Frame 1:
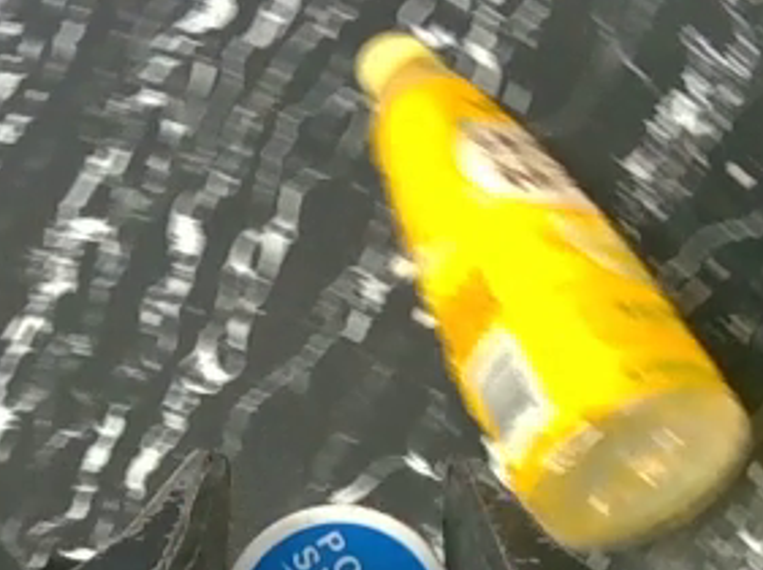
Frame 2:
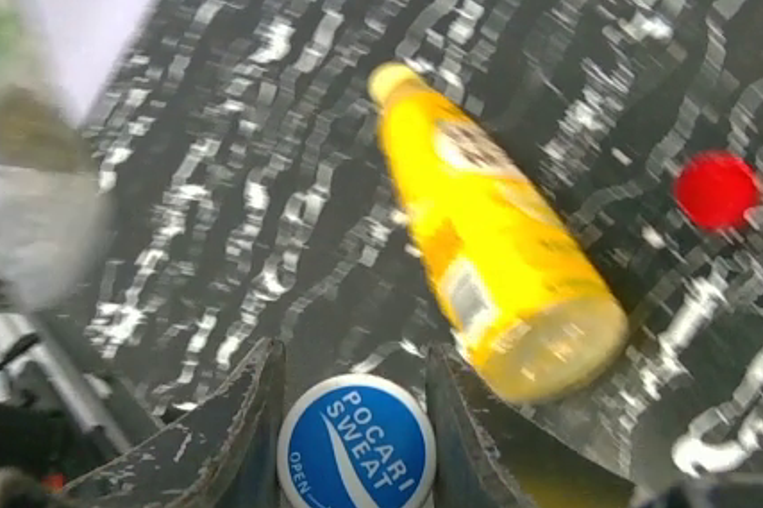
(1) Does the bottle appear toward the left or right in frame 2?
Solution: right
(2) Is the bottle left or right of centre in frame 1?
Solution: right
